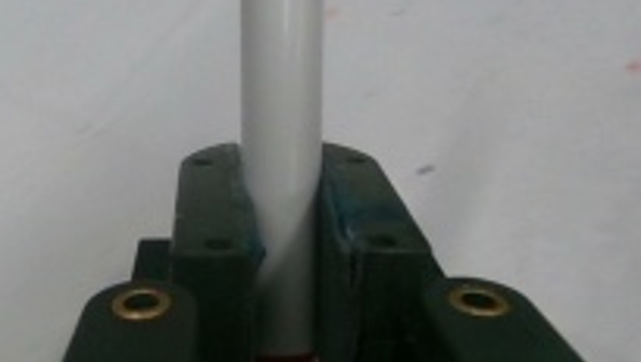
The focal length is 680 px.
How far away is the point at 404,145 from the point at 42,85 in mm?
92

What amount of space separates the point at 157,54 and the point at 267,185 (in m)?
0.104

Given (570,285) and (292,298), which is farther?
(570,285)

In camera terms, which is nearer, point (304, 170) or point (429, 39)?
point (304, 170)

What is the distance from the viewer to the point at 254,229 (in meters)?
0.086

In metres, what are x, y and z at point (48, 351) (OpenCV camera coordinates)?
(-0.053, 0.033, 0.124)

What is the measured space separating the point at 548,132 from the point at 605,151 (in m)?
0.014

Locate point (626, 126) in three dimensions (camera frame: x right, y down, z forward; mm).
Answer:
(75, -13, 180)

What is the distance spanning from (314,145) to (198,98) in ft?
0.295

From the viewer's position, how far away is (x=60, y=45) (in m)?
0.177

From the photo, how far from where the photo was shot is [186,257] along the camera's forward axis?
0.075 m

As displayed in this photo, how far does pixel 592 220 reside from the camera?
0.526 ft

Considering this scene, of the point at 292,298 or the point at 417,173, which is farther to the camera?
the point at 417,173

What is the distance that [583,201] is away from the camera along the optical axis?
16.3 cm

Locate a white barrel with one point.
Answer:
(279,60)

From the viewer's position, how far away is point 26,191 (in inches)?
5.79

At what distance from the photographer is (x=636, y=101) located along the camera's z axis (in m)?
0.186

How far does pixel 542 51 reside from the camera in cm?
19.5
